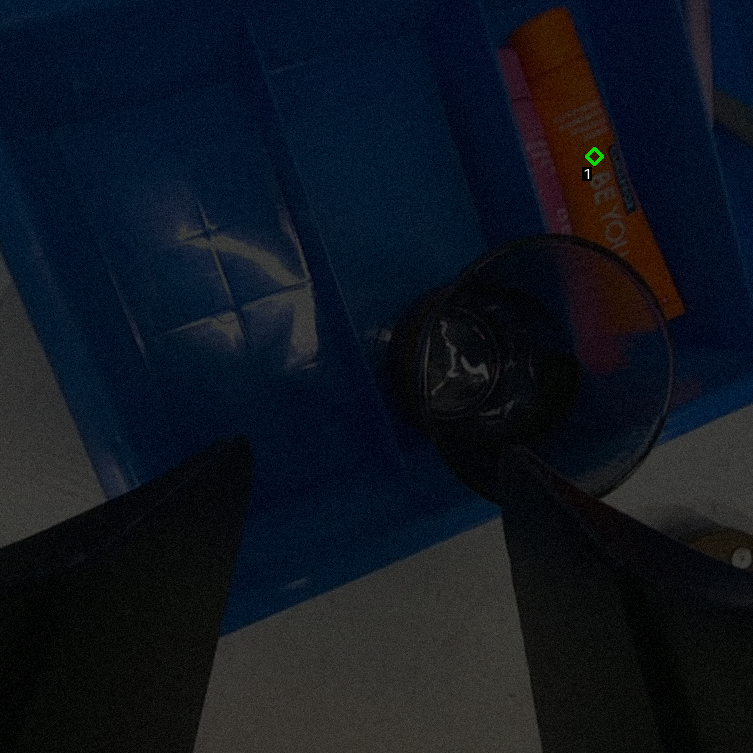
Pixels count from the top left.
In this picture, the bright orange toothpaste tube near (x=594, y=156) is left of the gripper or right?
Right.
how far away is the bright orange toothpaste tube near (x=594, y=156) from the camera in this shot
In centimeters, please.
27.2 centimeters.
